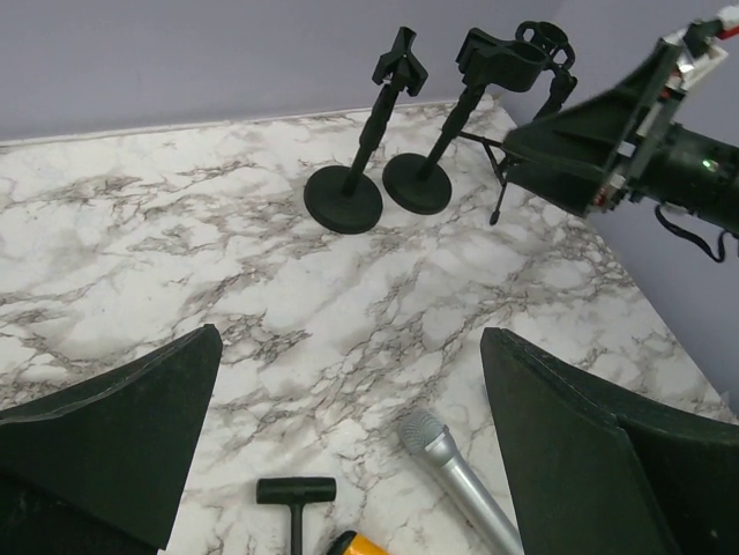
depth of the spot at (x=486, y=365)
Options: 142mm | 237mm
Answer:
142mm
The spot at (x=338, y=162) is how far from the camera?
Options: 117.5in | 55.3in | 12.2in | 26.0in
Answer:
26.0in
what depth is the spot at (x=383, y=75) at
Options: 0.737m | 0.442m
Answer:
0.442m
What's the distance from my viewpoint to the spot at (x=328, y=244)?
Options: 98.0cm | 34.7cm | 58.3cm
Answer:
58.3cm
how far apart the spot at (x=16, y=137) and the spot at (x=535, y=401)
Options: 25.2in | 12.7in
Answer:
25.2in
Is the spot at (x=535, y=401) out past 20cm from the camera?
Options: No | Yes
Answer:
No
